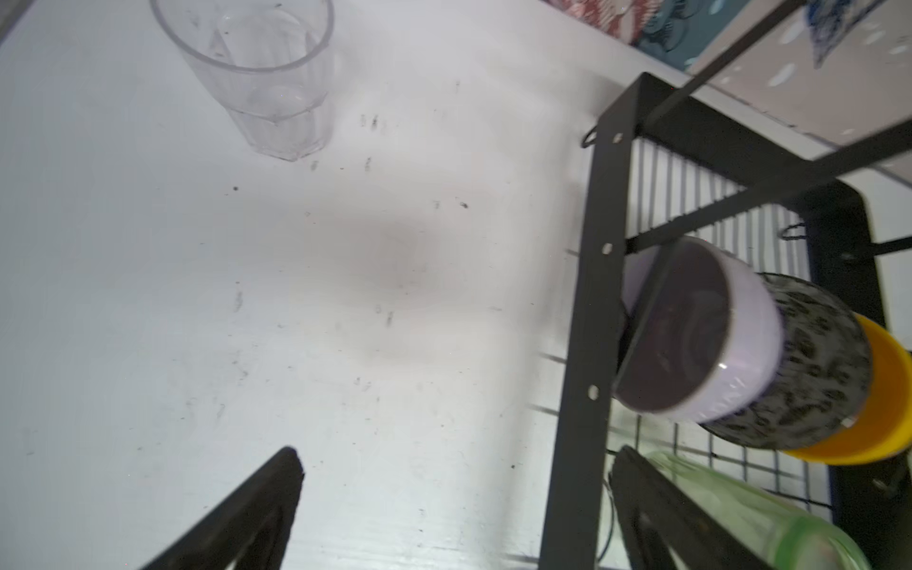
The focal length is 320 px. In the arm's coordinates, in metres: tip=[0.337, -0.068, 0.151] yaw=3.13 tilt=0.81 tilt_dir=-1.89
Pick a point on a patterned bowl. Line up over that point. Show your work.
Patterned bowl: at (812, 400)
Where the gripper would land: (389, 417)
Gap right in the picture ≈ 0.278 m
Gap up in the picture ≈ 0.007 m
Picture right, in the arm's axes = (cos(yaw), sin(yaw)) = (cos(3.13), sin(3.13)) = (-1.000, 0.012)
Picture up, in the arm's axes = (-sin(yaw), cos(yaw)) = (-0.012, -1.000)
Move = gap right × picture right + gap up × picture up = 0.278 × (-1.000, 0.012) + 0.007 × (-0.012, -1.000) = (-0.278, -0.004) m
Target = tip + move = (0.337, -0.068) + (-0.278, -0.004) = (0.059, -0.072) m
Length of the move = √((-0.278)² + (-0.004)²) = 0.278 m
Lined up already (within 0.02 m)? 0.278 ≥ 0.02, so no
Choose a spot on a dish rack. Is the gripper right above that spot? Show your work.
Dish rack: at (685, 173)
Where the gripper would land: (389, 417)
Gap right in the picture ≈ 0.295 m
Gap up in the picture ≈ 0.217 m
Picture right, in the arm's axes = (cos(yaw), sin(yaw)) = (cos(3.13), sin(3.13)) = (-1.000, 0.012)
Picture up, in the arm's axes = (-sin(yaw), cos(yaw)) = (-0.012, -1.000)
Move = gap right × picture right + gap up × picture up = 0.295 × (-1.000, 0.012) + 0.217 × (-0.012, -1.000) = (-0.298, -0.213) m
Target = tip + move = (0.337, -0.068) + (-0.298, -0.213) = (0.039, -0.281) m
Length of the move = √((-0.298)² + (-0.213)²) = 0.366 m
Lined up (within 0.02 m)? 0.366 ≥ 0.02, so no
